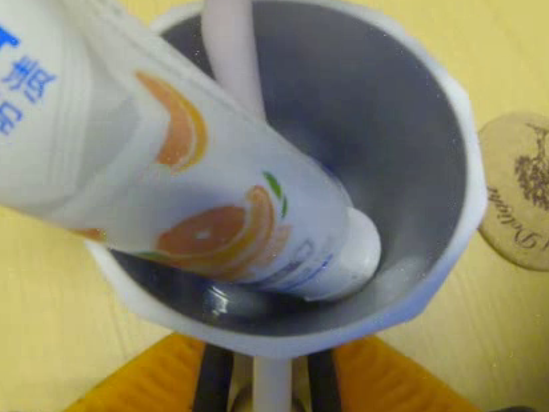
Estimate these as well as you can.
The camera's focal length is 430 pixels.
how far apart point (401,212) and point (436,300)
Measure in inches.
4.3 inches
how far apart point (231,114) and the cup at (396,119)
Measure in inches.
2.0 inches
how far apart point (185,242) and point (203,386)
Measure in inches.
2.3 inches
how far apart point (141,271) and point (39,287)
Measure in inches.
5.7 inches
